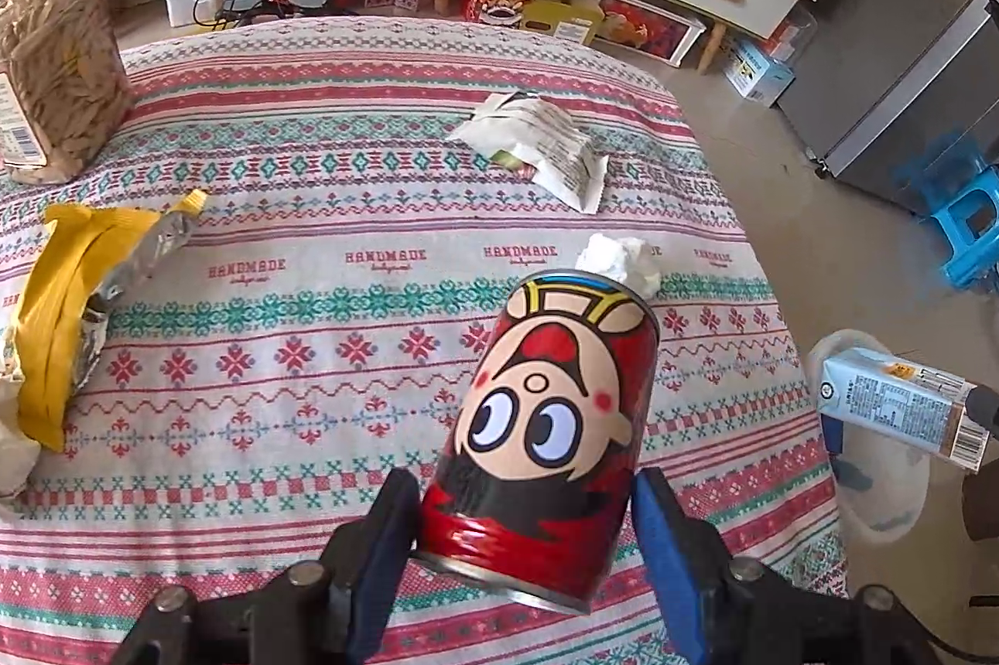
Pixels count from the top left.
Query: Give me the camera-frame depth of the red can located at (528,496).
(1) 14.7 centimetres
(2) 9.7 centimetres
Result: 2
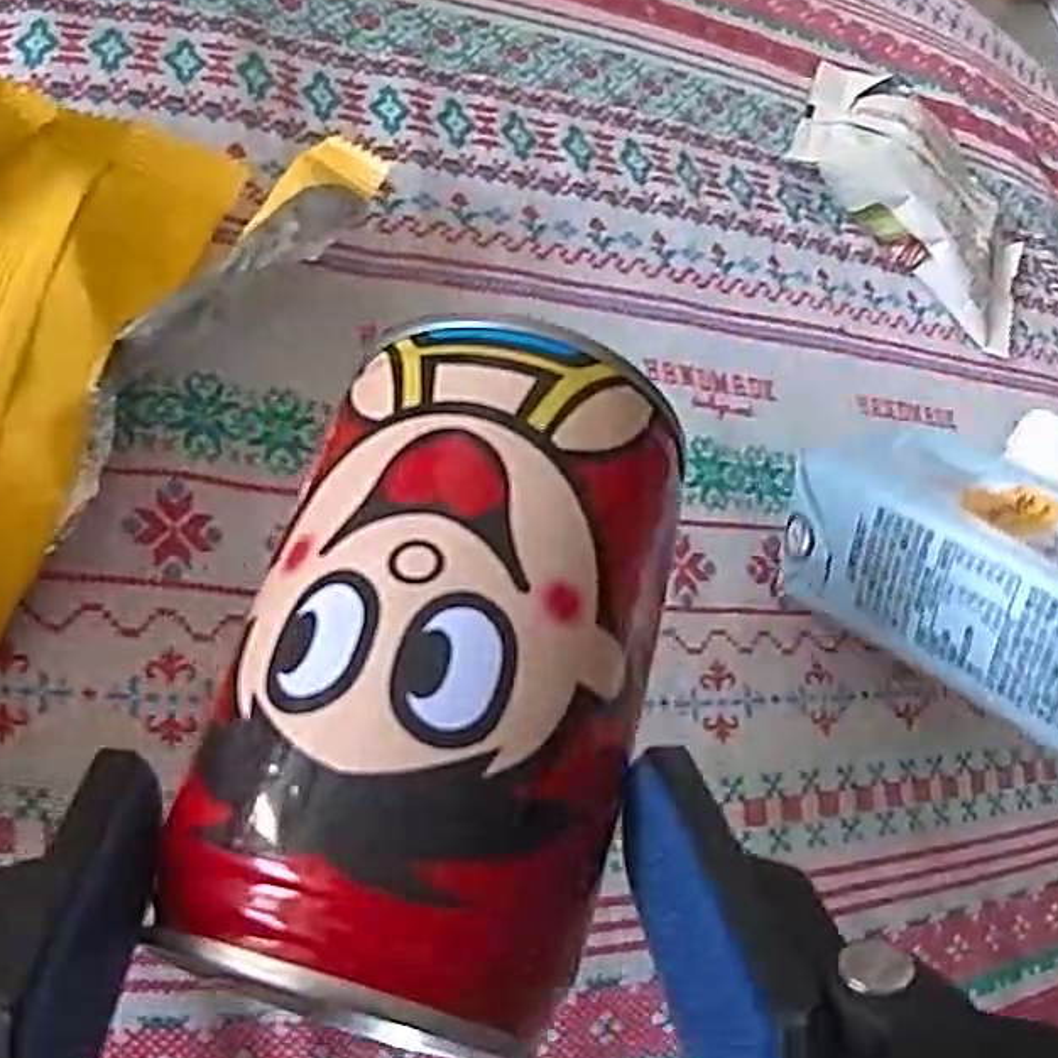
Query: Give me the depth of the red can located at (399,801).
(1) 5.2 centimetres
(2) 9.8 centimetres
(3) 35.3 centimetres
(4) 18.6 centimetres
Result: 2
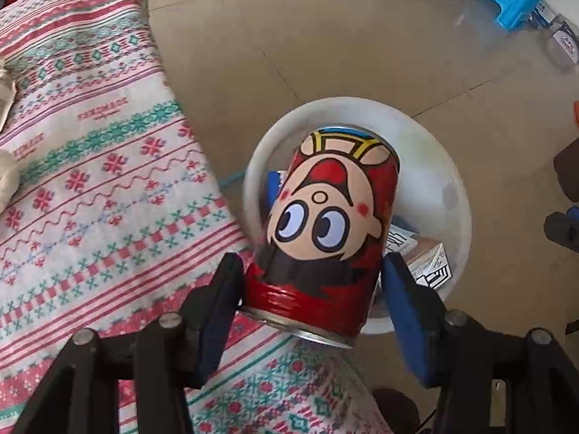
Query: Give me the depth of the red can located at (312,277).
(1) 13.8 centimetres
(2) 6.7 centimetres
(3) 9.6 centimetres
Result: 3
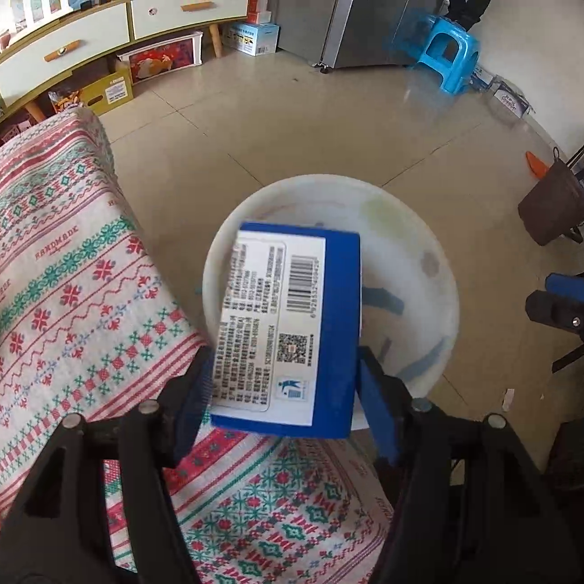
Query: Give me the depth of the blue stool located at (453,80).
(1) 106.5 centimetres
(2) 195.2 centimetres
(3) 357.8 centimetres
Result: 1
